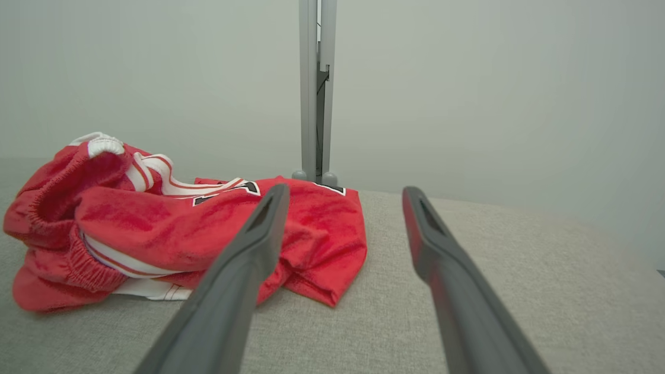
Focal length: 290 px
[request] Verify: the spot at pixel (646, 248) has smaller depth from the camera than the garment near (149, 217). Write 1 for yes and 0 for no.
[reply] 0
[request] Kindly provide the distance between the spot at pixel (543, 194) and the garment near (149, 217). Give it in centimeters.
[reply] 78.3 cm
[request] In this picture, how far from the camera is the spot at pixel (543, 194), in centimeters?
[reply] 66.6 cm
